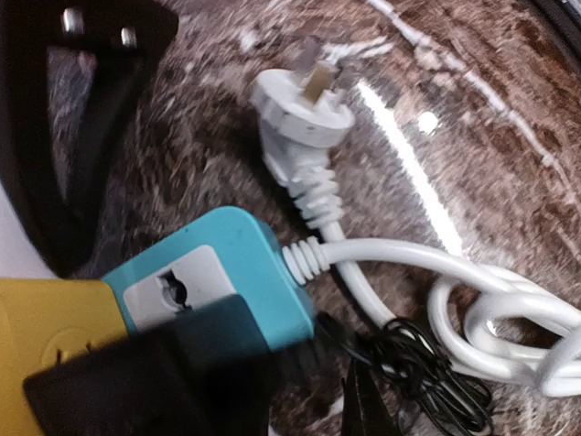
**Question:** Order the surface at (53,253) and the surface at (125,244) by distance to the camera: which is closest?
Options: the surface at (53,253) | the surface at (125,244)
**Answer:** the surface at (53,253)

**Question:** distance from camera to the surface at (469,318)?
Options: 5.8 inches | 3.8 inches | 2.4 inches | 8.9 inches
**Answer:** 3.8 inches

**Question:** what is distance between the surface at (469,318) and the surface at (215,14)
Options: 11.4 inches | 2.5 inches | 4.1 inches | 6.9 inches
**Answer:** 6.9 inches

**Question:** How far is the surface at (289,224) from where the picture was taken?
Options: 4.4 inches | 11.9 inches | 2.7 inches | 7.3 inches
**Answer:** 4.4 inches

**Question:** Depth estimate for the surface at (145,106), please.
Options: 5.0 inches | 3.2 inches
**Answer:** 5.0 inches

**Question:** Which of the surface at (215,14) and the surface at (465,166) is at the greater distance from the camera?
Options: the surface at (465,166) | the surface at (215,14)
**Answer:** the surface at (215,14)

